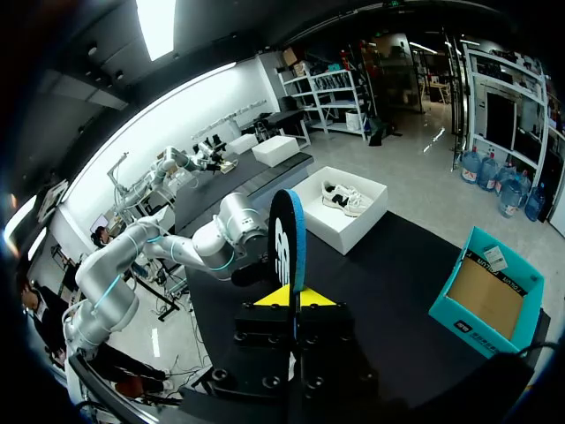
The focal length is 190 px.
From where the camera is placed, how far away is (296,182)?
1492 mm

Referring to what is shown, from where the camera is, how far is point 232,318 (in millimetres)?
630

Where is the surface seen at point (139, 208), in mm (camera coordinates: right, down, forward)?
(-1705, -94, 1499)

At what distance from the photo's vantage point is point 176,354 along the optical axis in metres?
1.194

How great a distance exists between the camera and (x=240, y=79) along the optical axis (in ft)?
11.724

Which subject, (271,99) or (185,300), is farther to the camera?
(271,99)

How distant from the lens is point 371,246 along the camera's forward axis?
0.680 m

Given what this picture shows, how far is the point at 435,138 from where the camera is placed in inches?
102.18

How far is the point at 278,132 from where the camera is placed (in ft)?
11.660

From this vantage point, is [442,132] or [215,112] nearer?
[442,132]

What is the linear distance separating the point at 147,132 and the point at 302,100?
12.976 ft

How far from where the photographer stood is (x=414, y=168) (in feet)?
7.113

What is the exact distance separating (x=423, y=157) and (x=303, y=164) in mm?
2137

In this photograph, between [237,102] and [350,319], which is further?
[237,102]

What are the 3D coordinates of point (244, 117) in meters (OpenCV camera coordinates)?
(-1.294, -2.491, 4.045)

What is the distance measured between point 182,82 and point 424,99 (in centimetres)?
674.2

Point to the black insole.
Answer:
[288, 235]

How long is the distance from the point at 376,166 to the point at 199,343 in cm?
307.8
